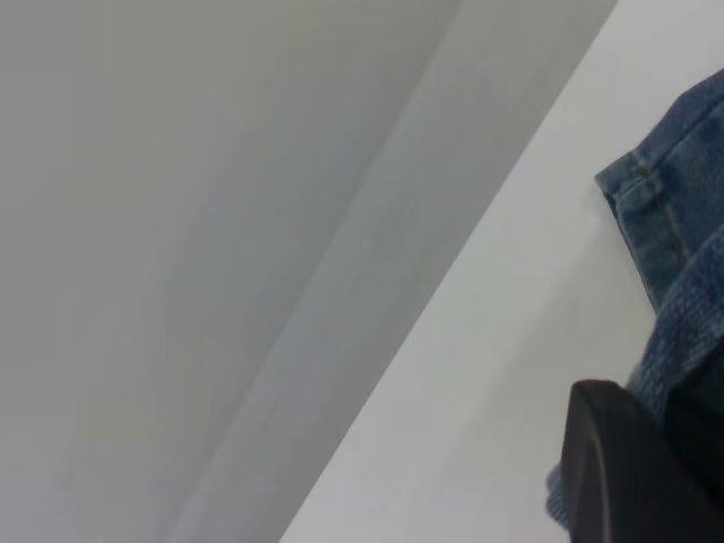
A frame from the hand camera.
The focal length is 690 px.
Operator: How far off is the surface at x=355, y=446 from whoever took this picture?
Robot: 0.346 metres
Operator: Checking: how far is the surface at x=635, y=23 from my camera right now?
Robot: 0.299 metres
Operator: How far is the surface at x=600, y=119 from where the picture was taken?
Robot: 0.299 metres
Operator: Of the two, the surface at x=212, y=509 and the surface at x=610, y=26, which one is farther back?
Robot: The surface at x=212, y=509
